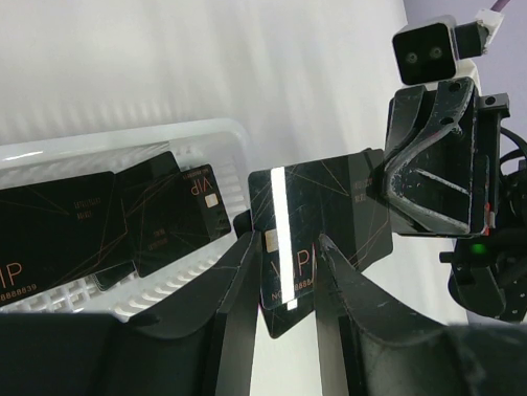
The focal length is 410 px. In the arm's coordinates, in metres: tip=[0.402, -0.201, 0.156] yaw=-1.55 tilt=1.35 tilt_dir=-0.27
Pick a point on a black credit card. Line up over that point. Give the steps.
Black credit card: pixel (36, 238)
Spot straight below the gripper: (105, 275)
Gap right in the picture ≈ -0.039 m
Gap up in the picture ≈ 0.014 m
Picture right, in the arm's axes = (cos(yaw), sin(yaw)) = (cos(-1.55), sin(-1.55)) = (0.021, -1.000)
Picture up, in the arm's axes = (-sin(yaw), cos(yaw)) = (1.000, 0.021)
Move = gap right · picture right + gap up · picture up = -0.039 · (0.021, -1.000) + 0.014 · (1.000, 0.021) = (0.013, 0.039) m
Goal = tip + move = (0.402, -0.201) + (0.013, 0.039) = (0.415, -0.162) m
Length of the move = √(0.013² + 0.039²) = 0.041 m
Lined up already (within 0.02 m)? 0.041 ≥ 0.02, so no
